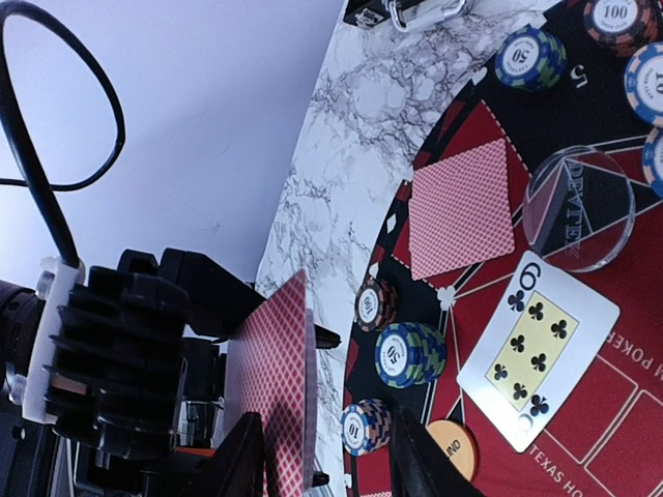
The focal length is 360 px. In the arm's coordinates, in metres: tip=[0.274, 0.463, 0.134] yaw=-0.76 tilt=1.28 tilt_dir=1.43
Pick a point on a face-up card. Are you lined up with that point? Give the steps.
Face-up card: pixel (551, 323)
Where the gripper would land if lowered straight down: (539, 396)
Error right in the picture ≈ 0.013 m
Error up in the picture ≈ 0.034 m
Picture right, in the arm's axes = (cos(yaw), sin(yaw)) = (cos(-0.76), sin(-0.76)) = (0.725, -0.689)
Picture up, in the arm's axes = (-sin(yaw), cos(yaw)) = (0.689, 0.725)
Move = error right × picture right + error up × picture up = 0.013 × (0.725, -0.689) + 0.034 × (0.689, 0.725) = (0.033, 0.016) m
Goal = tip + move = (0.274, 0.463) + (0.033, 0.016) = (0.307, 0.479) m
Length of the move = √(0.033² + 0.016²) = 0.037 m
Lined up (within 0.02 m)? 0.037 ≥ 0.02, so no
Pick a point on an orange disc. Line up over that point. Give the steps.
Orange disc: pixel (452, 437)
Where the gripper would land if lowered straight down: (539, 396)
Error right in the picture ≈ -0.061 m
Error up in the picture ≈ -0.019 m
Picture right, in the arm's axes = (cos(yaw), sin(yaw)) = (cos(-0.76), sin(-0.76)) = (0.725, -0.689)
Picture up, in the arm's axes = (-sin(yaw), cos(yaw)) = (0.689, 0.725)
Move = error right × picture right + error up × picture up = -0.061 × (0.725, -0.689) + (-0.019) × (0.689, 0.725) = (-0.057, 0.028) m
Goal = tip + move = (0.274, 0.463) + (-0.057, 0.028) = (0.217, 0.491) m
Length of the move = √((-0.057)² + 0.028²) = 0.064 m
Lined up before moving (within 0.02 m)? 0.064 ≥ 0.02, so no
